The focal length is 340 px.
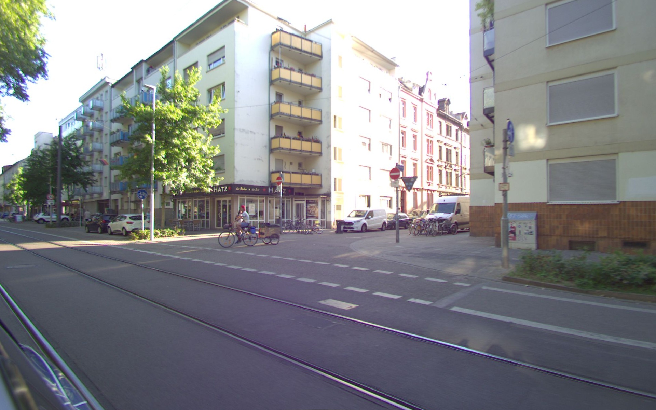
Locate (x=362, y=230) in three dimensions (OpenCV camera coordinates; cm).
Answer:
(283, 185, 2450)

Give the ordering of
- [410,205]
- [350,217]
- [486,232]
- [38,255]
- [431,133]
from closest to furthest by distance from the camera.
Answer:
1. [38,255]
2. [486,232]
3. [350,217]
4. [410,205]
5. [431,133]

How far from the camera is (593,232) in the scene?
11.3 metres

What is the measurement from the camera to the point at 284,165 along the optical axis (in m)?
29.0

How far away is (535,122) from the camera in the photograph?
12462 millimetres

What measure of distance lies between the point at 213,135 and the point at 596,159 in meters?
24.3

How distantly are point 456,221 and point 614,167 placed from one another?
11639 millimetres

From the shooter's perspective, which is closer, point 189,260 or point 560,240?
point 189,260

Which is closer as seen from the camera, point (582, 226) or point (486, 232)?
point (582, 226)

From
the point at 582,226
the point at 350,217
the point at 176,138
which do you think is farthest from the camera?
the point at 350,217

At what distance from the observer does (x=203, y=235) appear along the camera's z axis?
2227 centimetres

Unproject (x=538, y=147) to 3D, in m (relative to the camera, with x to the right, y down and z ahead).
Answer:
(7.83, -1.98, 12.40)

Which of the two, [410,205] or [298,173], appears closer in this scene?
[298,173]

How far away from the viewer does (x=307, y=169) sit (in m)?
30.6

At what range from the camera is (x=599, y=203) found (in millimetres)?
11215

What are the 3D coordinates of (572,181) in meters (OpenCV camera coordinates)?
(8.62, -0.73, 11.76)

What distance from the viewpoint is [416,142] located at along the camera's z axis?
135 ft

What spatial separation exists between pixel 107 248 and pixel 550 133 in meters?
18.2

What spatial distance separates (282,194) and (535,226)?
1985cm

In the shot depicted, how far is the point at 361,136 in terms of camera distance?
3259 cm

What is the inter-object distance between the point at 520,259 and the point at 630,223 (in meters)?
4.25

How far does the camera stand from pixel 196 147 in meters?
20.9

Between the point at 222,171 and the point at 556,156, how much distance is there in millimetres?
21559
